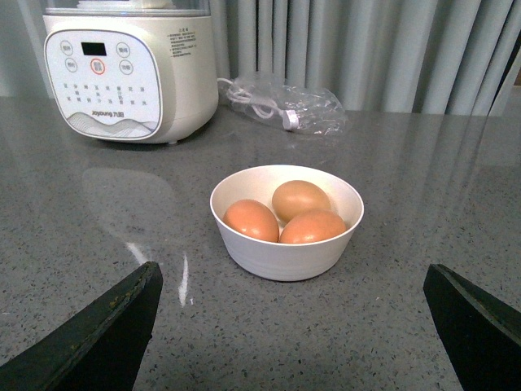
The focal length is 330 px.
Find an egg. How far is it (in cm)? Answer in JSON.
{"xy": [247, 216], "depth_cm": 24.1}
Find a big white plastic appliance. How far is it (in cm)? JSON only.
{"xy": [131, 63], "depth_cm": 37.2}
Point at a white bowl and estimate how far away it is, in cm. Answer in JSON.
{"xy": [273, 261], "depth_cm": 21.7}
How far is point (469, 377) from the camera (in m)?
0.082
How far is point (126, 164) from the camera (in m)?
0.410
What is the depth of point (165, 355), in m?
0.187
